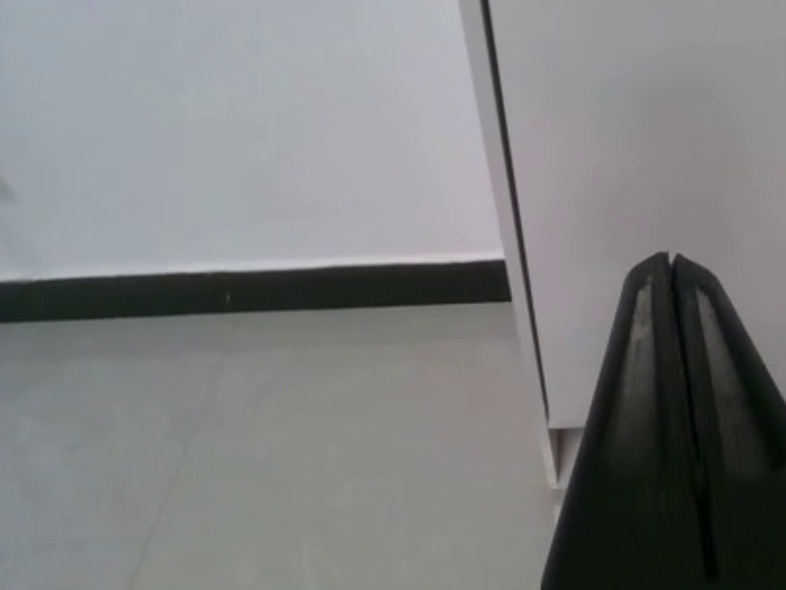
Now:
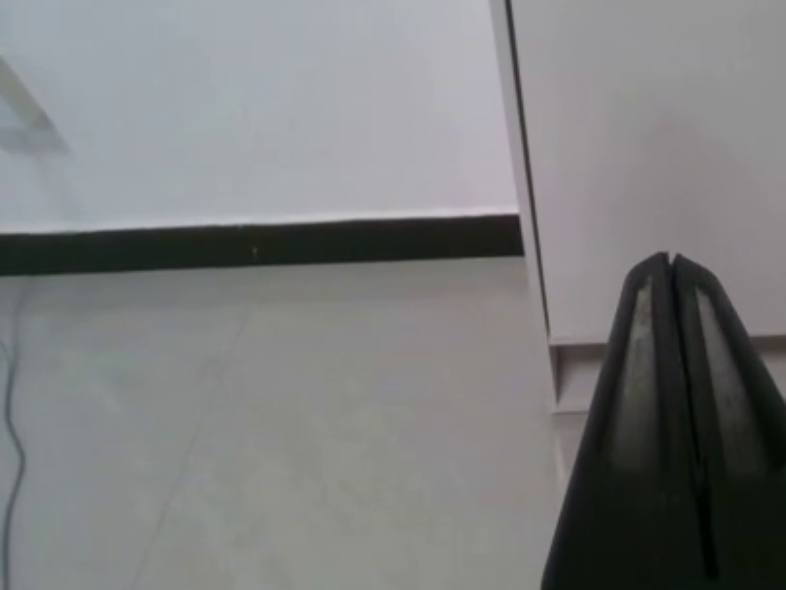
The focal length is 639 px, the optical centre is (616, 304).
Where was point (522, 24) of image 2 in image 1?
[506, 102]
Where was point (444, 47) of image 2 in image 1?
[429, 86]
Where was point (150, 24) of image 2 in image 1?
[96, 61]
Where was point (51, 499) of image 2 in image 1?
out of view
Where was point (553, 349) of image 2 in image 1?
[552, 431]
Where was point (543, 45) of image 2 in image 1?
[533, 126]
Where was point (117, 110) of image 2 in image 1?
[66, 152]
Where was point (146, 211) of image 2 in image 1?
[106, 257]
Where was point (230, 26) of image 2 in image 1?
[187, 63]
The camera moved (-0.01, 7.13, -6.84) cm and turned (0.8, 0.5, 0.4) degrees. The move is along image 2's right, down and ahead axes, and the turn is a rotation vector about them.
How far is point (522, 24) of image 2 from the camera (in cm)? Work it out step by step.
Same point in image 1: (506, 102)
Lens distortion: small
Without the rotation = (506, 102) rotated by (-0.8, -0.5, -0.4) degrees = (499, 112)
Parallax in y = 112 - 24 = 88 px
Pixels from centre = 112 - 304 = -192 px
Depth = (focal length × move down - pixels from centre × move ahead) / parallax = (639 × 7.13 - (-192) × (-6.84)) / 88 = (4556.07 - 1313.28) / 88 = 3242.79 / 88 = 36.8 cm
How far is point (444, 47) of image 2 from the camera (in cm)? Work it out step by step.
Same point in image 1: (429, 86)
Lens distortion: small
Without the rotation = (429, 86) rotated by (-0.8, -0.5, -0.4) degrees = (422, 97)
Parallax in y = 97 - 47 = 50 px
Pixels from centre = 97 - 304 = -207 px
Depth = (focal length × move down - pixels from centre × move ahead) / parallax = (639 × 7.13 - (-207) × (-6.84)) / 50 = (4556.07 - 1415.88) / 50 = 3140.19 / 50 = 62.8 cm
